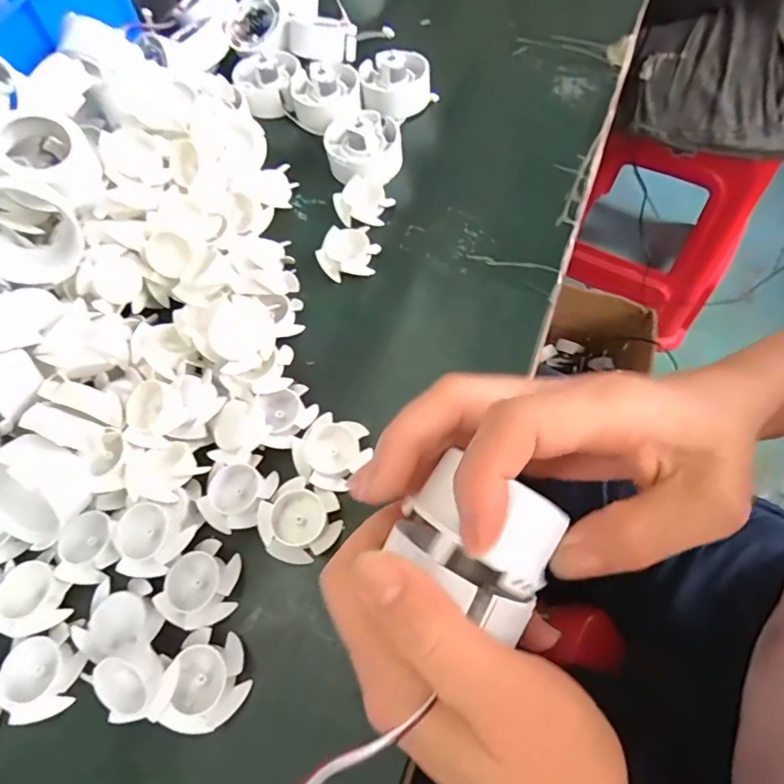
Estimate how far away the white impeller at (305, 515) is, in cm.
26.0
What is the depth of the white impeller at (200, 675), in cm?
22.8
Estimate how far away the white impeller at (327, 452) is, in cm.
27.4
